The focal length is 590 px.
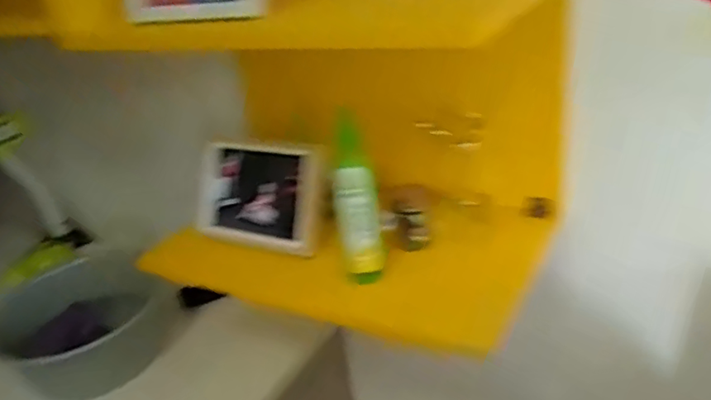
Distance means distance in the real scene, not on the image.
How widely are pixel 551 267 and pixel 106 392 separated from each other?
751mm

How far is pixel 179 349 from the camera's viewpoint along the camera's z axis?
3.407ft

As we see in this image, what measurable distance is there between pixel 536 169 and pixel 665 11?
22.6 centimetres

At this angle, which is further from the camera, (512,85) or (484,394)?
(484,394)

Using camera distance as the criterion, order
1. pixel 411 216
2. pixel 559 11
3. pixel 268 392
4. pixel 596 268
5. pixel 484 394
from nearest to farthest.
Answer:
pixel 559 11 < pixel 411 216 < pixel 596 268 < pixel 484 394 < pixel 268 392

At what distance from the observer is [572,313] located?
98.5 cm

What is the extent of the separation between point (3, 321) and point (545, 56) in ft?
3.01

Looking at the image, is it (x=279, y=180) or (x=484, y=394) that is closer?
(x=279, y=180)

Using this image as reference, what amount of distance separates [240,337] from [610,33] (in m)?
0.85

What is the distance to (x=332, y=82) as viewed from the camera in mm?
660

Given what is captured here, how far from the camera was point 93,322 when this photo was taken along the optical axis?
1.03 m

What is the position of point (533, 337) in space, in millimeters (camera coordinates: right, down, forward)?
(306, 236, 1008)

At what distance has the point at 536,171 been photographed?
2.390 feet

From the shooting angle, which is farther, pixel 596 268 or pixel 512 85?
pixel 596 268

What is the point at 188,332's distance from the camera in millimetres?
1048

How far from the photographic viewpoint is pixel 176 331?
1.02 m

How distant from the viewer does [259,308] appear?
1.18m

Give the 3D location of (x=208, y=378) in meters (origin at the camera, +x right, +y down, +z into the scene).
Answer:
(-0.281, 0.341, 1.126)

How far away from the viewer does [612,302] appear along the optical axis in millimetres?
972

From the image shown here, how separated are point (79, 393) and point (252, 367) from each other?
379 mm

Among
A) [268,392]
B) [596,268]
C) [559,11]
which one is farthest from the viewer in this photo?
[268,392]

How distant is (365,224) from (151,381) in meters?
0.59

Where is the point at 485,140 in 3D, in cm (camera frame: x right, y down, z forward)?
(15.5, -7.1, 70.0)
